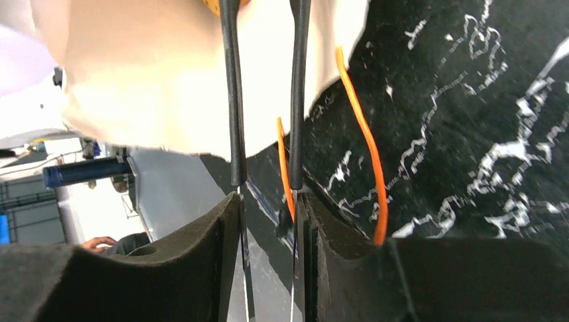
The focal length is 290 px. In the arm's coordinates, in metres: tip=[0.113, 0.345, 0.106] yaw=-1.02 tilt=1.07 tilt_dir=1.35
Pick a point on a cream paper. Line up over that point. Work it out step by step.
Cream paper: pixel (137, 48)
Going straight down, the gripper lands at: (373, 170)
Gap right in the image ~ -0.105 m
Gap up in the image ~ 0.082 m
Image right, in the arm's axes = (cos(yaw), sin(yaw)) = (cos(-1.02), sin(-1.02)) = (0.523, -0.852)
Image up, in the arm's axes = (-sin(yaw), cos(yaw)) = (0.852, 0.523)
Move = gap right * image right + gap up * image up = -0.105 * (0.523, -0.852) + 0.082 * (0.852, 0.523) = (0.015, 0.132) m
New position = tip + move = (0.113, 0.345) + (0.015, 0.132) = (0.128, 0.477) m
Length of the move = sqrt(0.015**2 + 0.132**2) = 0.133 m
Lined up already (within 0.02 m)? 0.133 >= 0.02, so no
